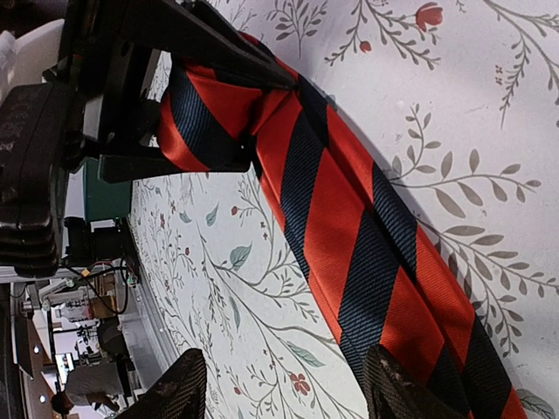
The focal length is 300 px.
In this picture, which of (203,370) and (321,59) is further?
(321,59)

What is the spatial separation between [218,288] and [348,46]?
0.605ft

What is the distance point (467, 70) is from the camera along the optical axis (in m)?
0.077

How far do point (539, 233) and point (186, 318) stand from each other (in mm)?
301

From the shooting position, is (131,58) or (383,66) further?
(131,58)

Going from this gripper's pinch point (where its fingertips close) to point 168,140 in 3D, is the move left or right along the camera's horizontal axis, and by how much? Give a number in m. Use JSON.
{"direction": "left", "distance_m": 0.052}

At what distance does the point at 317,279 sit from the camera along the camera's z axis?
0.119 metres

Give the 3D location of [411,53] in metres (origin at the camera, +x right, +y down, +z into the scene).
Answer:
(0.048, -0.056, 0.092)

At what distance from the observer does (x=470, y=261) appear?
0.081m

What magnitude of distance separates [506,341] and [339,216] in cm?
7.7

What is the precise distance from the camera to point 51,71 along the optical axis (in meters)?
0.095

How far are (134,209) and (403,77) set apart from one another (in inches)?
18.28

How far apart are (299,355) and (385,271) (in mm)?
83

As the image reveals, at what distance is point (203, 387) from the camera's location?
8.9 centimetres

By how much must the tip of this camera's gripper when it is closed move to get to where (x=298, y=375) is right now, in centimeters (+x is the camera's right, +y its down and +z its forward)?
(0.8, 4.3, 5.7)

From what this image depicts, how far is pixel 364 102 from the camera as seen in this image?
111 millimetres

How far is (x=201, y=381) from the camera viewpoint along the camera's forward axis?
0.087 metres

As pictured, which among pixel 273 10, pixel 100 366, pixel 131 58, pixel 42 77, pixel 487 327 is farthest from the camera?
pixel 100 366

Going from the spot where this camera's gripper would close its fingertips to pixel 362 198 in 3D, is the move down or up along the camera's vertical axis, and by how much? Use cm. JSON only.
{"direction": "up", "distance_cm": 5.6}

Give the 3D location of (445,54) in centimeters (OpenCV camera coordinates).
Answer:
(5.6, -5.2, 8.2)

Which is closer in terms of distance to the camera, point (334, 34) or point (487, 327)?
point (487, 327)

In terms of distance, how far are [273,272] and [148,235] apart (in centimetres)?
29.3

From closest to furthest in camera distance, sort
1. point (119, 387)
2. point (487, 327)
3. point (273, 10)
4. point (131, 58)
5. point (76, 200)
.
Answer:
point (487, 327) < point (131, 58) < point (273, 10) < point (76, 200) < point (119, 387)

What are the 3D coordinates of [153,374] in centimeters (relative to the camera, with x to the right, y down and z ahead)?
(-24.6, 32.2, 47.8)

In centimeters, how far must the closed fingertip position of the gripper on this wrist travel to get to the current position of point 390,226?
5.9

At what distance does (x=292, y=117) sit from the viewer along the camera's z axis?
0.131 m

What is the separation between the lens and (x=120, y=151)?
0.404 ft
